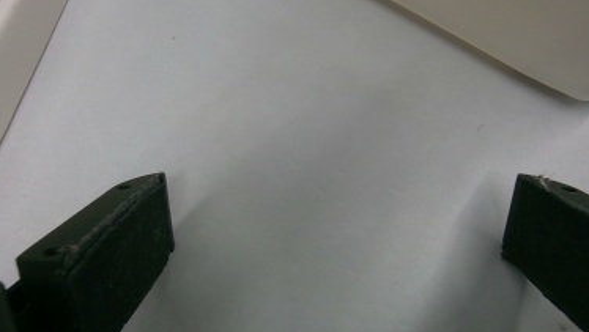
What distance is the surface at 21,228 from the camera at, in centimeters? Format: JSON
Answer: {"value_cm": 10.1}
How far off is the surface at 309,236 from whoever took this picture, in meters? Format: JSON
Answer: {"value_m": 0.098}
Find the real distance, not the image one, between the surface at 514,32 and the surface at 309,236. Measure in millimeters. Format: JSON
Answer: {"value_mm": 92}
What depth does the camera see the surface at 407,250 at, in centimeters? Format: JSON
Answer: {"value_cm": 9.6}
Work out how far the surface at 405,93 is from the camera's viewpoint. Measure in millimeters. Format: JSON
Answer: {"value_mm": 118}
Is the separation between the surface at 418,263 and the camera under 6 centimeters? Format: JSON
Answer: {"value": false}
